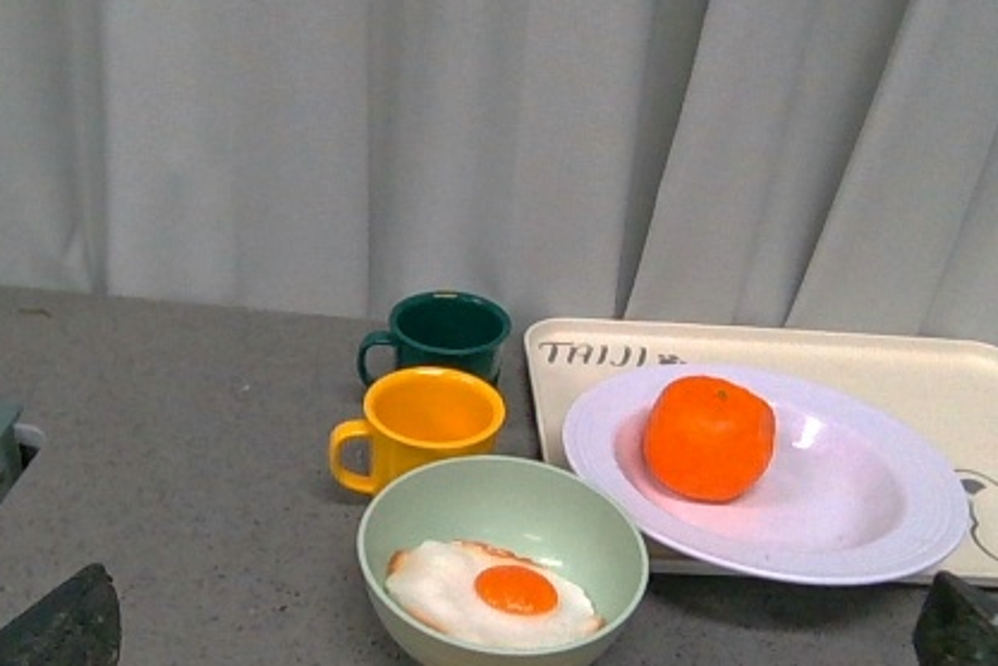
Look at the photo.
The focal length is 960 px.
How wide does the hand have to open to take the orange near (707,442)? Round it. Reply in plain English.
It measures about 7 centimetres.
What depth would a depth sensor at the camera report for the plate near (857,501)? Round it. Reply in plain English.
57 centimetres or so.
